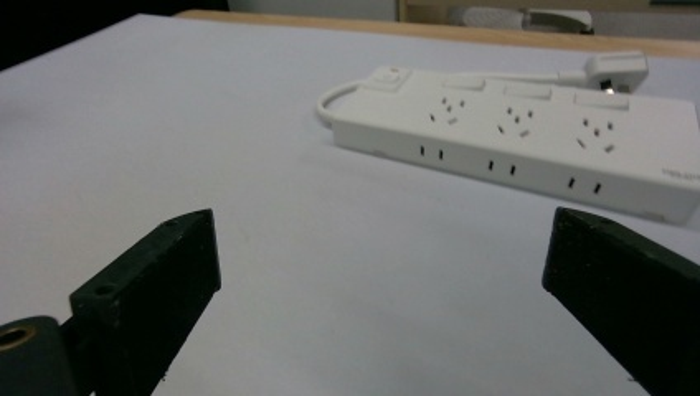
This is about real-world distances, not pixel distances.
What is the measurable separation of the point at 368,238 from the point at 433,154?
7.3cm

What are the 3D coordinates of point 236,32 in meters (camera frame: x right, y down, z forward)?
(-0.153, -0.229, 0.489)

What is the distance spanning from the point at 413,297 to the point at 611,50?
0.376m

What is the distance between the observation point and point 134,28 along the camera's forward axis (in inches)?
22.08

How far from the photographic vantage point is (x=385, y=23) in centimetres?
50.6

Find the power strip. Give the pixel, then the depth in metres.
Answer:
(530,136), 0.215 metres

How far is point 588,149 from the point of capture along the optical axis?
20.0 centimetres

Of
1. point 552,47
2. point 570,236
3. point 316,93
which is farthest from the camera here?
point 552,47

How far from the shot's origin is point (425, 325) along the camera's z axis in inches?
6.47

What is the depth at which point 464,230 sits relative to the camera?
0.202 meters

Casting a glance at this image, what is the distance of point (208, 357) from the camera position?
16.5 centimetres

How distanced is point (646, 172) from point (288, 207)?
0.656 ft

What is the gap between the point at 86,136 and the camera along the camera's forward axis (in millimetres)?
330

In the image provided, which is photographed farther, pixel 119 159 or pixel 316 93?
pixel 316 93

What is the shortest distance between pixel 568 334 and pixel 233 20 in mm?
625

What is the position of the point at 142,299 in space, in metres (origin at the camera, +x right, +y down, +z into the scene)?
(-0.037, 0.018, 0.064)

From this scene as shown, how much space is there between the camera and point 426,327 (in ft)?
0.537

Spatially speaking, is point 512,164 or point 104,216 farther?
point 104,216
